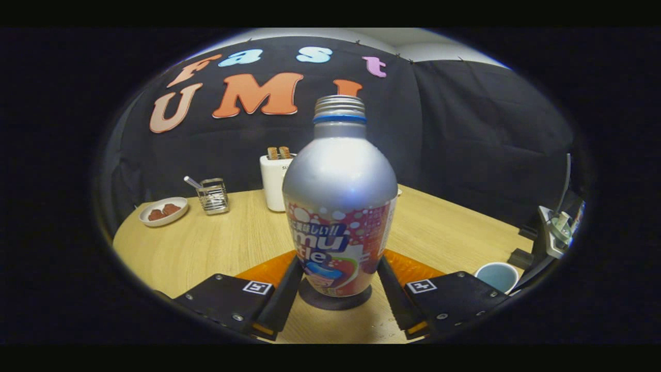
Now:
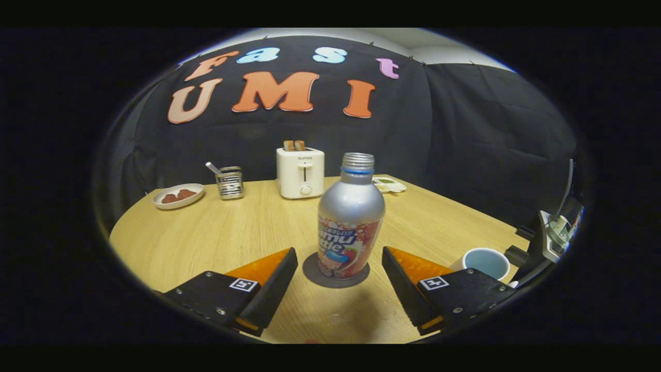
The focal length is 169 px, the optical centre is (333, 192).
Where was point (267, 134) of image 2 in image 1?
[250, 140]
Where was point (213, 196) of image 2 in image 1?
[197, 211]
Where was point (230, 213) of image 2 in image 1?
[216, 230]
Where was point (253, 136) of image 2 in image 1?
[236, 144]
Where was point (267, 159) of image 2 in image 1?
[251, 170]
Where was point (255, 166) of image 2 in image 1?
[239, 178]
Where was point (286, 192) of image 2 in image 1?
[272, 205]
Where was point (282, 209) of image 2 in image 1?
[269, 223]
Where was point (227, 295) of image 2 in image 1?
on the gripper
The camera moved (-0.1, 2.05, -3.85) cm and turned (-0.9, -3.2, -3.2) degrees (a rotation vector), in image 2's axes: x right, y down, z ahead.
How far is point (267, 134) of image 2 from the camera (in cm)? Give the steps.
Same point in image 1: (250, 140)
Lens distortion: too large to triangulate
Estimated depth ≈ 56.3 cm
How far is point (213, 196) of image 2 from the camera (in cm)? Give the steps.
Same point in image 1: (197, 211)
Lens distortion: too large to triangulate
Estimated depth ≈ 43.5 cm
